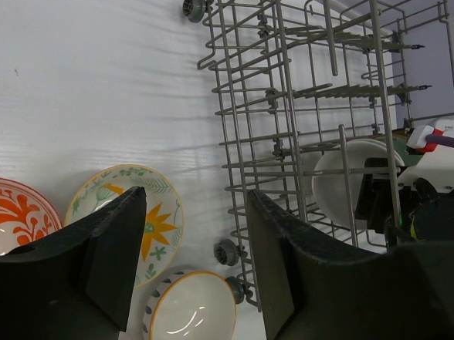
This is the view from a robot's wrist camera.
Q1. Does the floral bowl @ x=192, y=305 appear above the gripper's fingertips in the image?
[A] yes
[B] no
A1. B

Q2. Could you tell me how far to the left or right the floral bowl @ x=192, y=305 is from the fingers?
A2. Left 1.4 centimeters

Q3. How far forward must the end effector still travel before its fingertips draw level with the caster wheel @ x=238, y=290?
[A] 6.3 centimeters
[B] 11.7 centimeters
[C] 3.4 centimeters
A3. C

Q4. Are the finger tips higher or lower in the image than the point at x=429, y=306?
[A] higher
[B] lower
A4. A

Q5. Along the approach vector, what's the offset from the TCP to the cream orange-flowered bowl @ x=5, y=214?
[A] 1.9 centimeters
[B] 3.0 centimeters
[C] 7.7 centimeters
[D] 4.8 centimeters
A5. D

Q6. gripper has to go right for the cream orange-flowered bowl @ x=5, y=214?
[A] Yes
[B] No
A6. B

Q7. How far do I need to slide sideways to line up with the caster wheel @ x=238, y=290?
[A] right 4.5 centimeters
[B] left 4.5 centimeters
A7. A

